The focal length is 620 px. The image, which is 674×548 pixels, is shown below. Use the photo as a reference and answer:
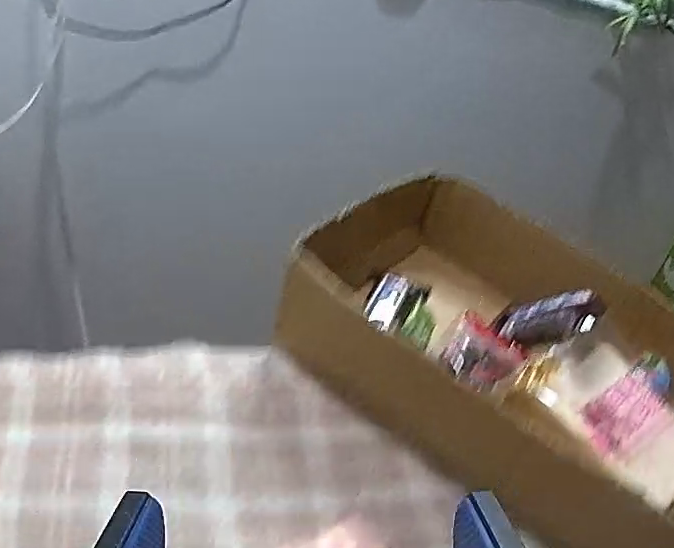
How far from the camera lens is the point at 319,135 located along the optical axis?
0.701 m

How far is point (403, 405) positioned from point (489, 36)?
53.1 centimetres

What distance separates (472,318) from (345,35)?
0.399 meters

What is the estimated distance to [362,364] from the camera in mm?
298

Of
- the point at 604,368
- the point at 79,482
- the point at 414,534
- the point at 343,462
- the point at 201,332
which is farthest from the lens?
the point at 201,332

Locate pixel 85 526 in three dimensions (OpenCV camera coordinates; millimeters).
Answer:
(-106, 105, 228)

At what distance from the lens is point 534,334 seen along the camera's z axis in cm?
34.7

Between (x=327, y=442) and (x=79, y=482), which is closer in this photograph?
(x=79, y=482)

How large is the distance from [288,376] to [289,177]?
438mm

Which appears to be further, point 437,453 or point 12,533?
point 437,453

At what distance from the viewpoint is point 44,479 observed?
9.41 inches

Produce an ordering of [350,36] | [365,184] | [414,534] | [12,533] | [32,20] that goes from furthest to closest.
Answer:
[365,184]
[350,36]
[32,20]
[414,534]
[12,533]

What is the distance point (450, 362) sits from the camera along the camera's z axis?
0.316 m

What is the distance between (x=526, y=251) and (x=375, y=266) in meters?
0.104

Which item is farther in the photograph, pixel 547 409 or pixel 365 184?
pixel 365 184

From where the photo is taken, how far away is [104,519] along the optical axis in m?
0.233

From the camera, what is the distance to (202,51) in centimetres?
61.0

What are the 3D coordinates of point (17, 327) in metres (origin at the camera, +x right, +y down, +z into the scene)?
(-0.432, 0.064, 0.753)

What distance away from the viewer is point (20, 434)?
0.832ft

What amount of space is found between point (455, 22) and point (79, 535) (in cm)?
63.0

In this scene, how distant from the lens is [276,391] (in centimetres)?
31.4

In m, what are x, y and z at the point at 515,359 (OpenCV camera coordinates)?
(0.101, 0.046, 0.334)

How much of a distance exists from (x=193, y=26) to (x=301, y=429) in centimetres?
46.4
